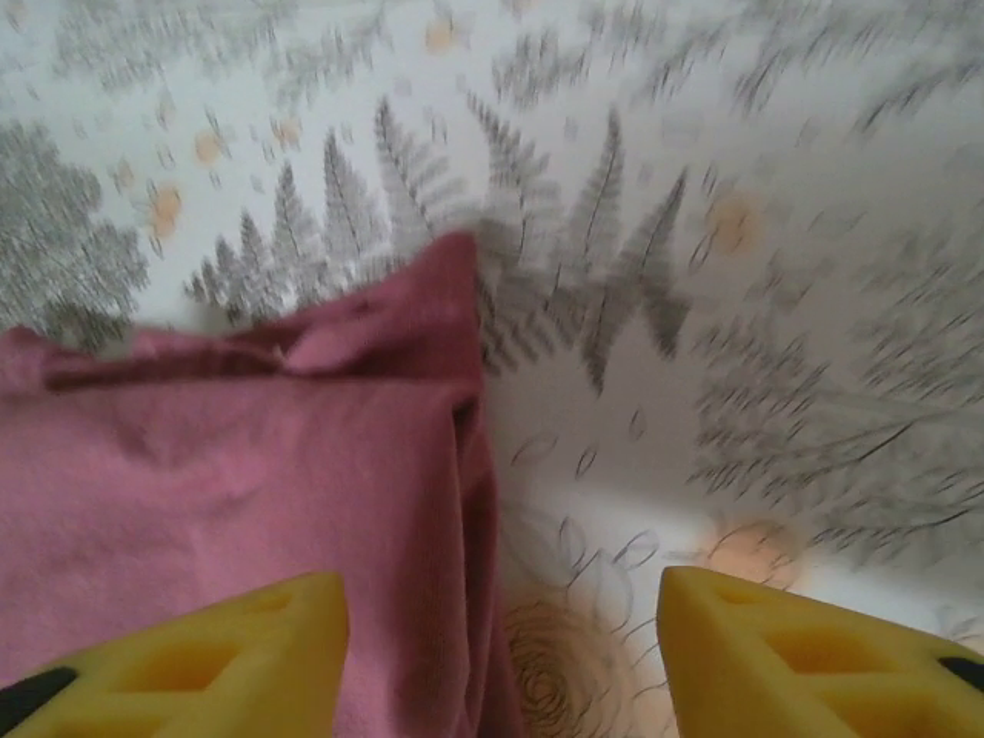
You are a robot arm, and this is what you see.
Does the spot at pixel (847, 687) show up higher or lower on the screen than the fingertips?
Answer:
Lower.
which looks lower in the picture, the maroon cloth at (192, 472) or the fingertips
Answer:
The fingertips.
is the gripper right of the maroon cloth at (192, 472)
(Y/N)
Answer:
Y.
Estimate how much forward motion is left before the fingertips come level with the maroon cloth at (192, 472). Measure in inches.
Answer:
1.7 in.
